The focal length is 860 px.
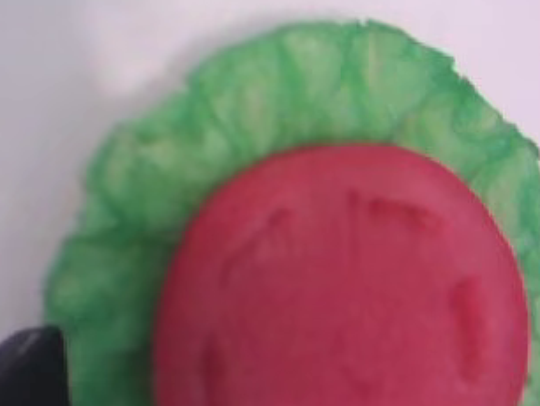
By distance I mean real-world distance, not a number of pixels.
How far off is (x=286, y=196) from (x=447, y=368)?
46 millimetres

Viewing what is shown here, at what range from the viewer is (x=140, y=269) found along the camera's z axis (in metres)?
0.160

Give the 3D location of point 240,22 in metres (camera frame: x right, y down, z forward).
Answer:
(-0.006, -0.038, 0.182)

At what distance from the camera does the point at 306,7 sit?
187mm

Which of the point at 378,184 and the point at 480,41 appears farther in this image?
the point at 480,41

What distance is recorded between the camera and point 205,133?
159mm

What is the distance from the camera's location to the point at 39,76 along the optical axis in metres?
0.167

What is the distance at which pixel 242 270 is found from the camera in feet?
0.500

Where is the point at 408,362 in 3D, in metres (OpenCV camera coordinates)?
(0.026, 0.030, 0.162)

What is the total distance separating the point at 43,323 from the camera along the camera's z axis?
0.515 ft

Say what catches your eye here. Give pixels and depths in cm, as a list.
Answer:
- lettuce (127, 311): 16.0 cm

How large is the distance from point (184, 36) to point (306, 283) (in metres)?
0.059

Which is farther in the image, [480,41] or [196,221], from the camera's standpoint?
[480,41]

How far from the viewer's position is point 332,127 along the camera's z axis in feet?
0.555

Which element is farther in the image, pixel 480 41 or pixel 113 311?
pixel 480 41

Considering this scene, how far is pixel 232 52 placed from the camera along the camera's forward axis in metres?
0.158

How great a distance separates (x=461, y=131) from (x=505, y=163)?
0.044 ft
